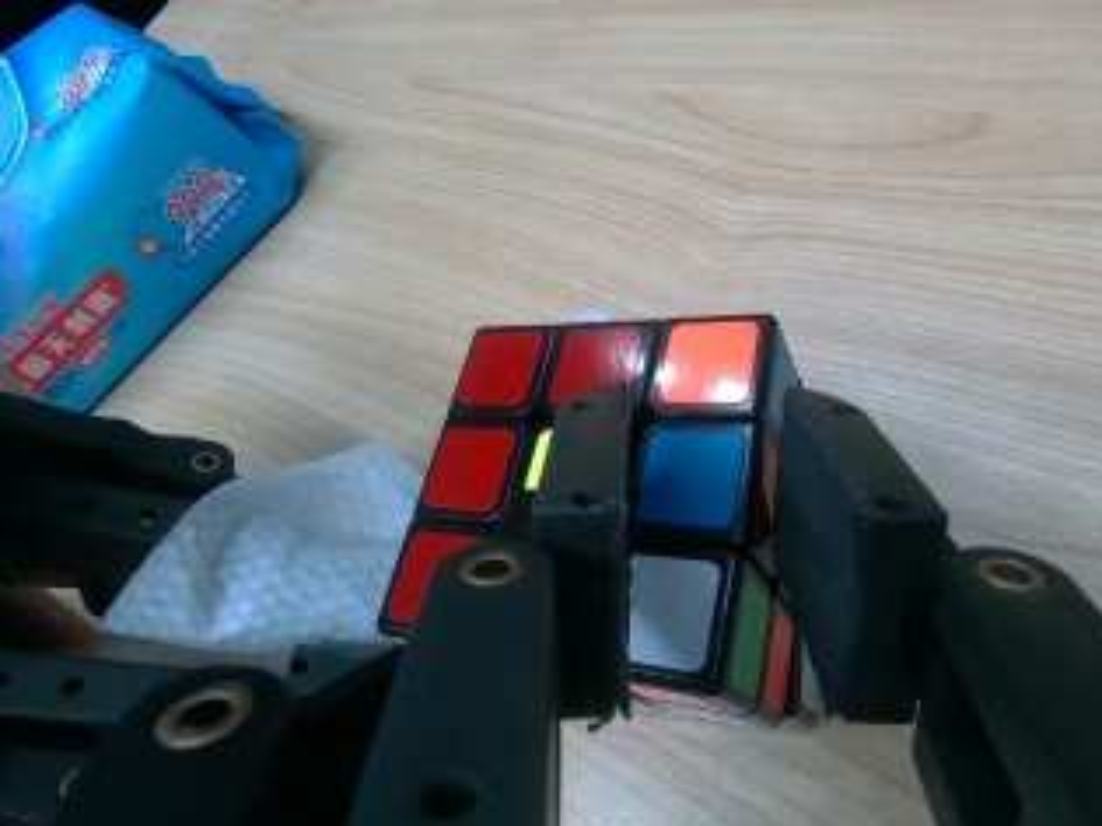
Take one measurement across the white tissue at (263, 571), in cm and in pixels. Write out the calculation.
Physical size: about 3.2 cm
Opposite edges: (252, 476), (272, 650)
Apparent size = sqrt((272 - 252)^2 + (650 - 476)^2) = 175 px
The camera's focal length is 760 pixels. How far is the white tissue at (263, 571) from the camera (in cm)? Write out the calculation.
Depth = focal length * physical size / apparent size = 760 * 3.2 / 175 = 13.9 cm
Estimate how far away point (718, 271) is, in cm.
19.5
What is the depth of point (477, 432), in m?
0.117
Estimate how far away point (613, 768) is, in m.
0.148
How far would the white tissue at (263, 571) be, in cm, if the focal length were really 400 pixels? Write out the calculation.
Depth = focal length * physical size / apparent size = 400 * 3.2 / 175 = 7.3 cm
